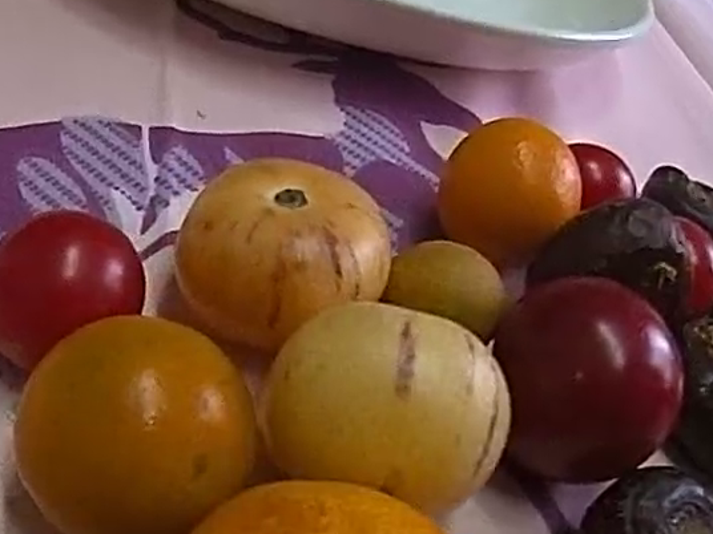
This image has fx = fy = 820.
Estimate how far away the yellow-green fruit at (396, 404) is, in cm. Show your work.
Real span: about 4.0 cm
Endpoints: (270, 371), (508, 434)
Span in pixels = sqrt((508 - 270)^2 + (434 - 371)^2) = 246 px
Distance = focal length * real span / span in pixels = 820 * 4.0 / 246 = 13.3 cm
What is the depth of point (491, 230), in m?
0.187
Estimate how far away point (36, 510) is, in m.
0.133
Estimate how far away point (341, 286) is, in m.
0.148
